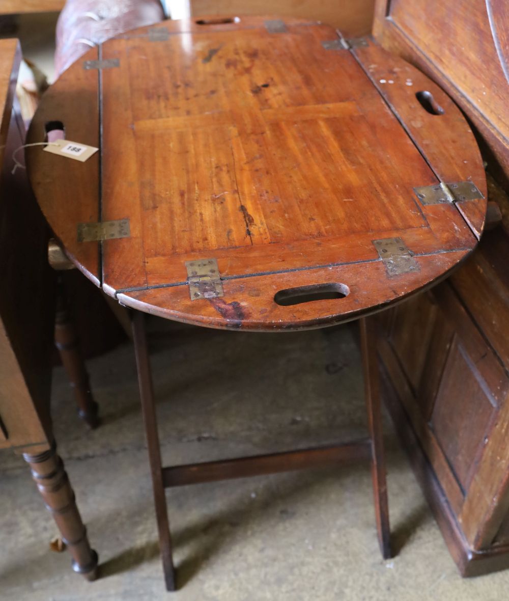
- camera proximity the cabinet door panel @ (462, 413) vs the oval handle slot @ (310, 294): the oval handle slot
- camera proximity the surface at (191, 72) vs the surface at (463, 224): the surface at (463, 224)
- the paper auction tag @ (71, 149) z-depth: 1.62m
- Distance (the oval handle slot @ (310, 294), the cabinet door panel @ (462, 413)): 0.56m
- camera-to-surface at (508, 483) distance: 1.68m
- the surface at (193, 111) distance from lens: 1.72m
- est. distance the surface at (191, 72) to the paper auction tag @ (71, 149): 0.35m
